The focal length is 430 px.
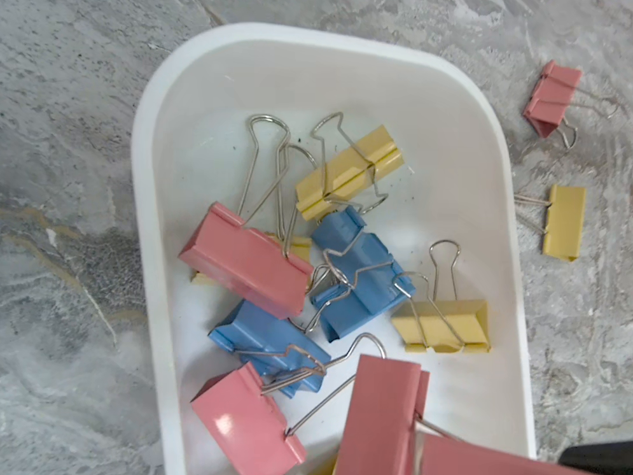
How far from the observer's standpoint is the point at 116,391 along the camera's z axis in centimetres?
19.8

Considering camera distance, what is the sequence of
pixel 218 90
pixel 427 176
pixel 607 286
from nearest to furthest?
pixel 218 90, pixel 427 176, pixel 607 286

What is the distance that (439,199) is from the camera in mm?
237

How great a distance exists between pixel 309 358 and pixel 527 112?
0.219 metres

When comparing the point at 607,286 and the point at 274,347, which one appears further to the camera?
the point at 607,286

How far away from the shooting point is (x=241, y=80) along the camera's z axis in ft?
0.597

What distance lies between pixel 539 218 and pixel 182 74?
0.248 metres

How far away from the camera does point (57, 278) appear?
195mm

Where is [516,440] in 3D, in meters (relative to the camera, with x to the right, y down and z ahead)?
(0.101, 0.097, 0.198)

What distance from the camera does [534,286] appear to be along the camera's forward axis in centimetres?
28.3

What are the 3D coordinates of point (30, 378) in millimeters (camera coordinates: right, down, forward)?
(-106, 51, 190)

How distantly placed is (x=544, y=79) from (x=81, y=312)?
306 mm

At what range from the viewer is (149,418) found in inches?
7.92

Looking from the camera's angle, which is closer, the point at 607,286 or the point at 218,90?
the point at 218,90

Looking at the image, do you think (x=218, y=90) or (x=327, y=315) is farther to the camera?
(x=327, y=315)

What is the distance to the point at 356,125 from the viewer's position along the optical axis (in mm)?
226

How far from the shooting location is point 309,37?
0.546 feet

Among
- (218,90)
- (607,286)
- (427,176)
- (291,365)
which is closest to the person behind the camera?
(218,90)

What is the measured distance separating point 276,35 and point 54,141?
0.100 m

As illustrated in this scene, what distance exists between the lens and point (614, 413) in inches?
12.09

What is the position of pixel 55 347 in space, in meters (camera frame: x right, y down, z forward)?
(-0.099, 0.041, 0.193)

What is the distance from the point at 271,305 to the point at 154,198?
0.066 meters

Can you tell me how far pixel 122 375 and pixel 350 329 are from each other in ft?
0.323
